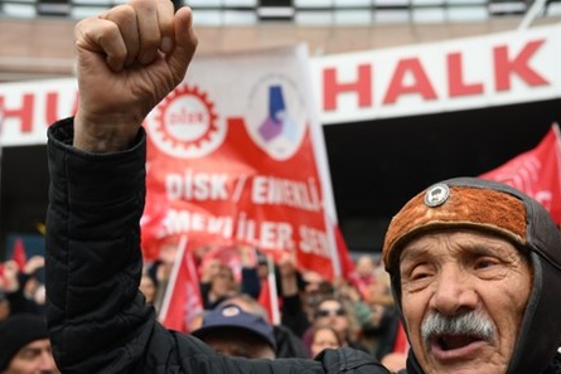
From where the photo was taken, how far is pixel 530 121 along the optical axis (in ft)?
47.9

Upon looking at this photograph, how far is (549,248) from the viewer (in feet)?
5.14

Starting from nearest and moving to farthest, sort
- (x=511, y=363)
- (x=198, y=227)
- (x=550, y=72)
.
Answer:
(x=511, y=363), (x=198, y=227), (x=550, y=72)

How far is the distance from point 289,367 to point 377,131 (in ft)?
44.5

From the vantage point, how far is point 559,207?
747 cm

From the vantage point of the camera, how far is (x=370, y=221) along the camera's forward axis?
1926 centimetres

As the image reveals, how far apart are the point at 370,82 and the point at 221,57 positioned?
8.55m

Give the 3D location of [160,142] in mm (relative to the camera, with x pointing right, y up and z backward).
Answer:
(-781, 284, -5398)

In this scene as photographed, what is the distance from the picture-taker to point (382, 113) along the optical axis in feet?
44.8

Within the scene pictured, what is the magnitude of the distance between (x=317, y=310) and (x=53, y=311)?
4656mm

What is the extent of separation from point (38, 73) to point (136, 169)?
764 inches

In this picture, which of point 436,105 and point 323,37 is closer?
point 436,105

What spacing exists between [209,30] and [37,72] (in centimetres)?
429

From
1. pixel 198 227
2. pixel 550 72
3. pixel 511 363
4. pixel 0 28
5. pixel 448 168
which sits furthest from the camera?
pixel 0 28

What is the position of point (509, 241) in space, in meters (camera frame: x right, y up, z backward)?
(0.43, -0.10, -1.54)

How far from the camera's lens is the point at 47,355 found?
352 centimetres

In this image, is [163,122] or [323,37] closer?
[163,122]

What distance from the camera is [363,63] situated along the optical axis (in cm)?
1391

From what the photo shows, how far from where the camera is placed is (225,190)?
526cm

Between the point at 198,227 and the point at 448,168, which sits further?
the point at 448,168

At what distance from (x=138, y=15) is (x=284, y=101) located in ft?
13.5

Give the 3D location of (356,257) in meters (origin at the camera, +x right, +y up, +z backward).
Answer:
(1.74, -1.63, -18.88)

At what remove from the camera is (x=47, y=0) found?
69.4 feet
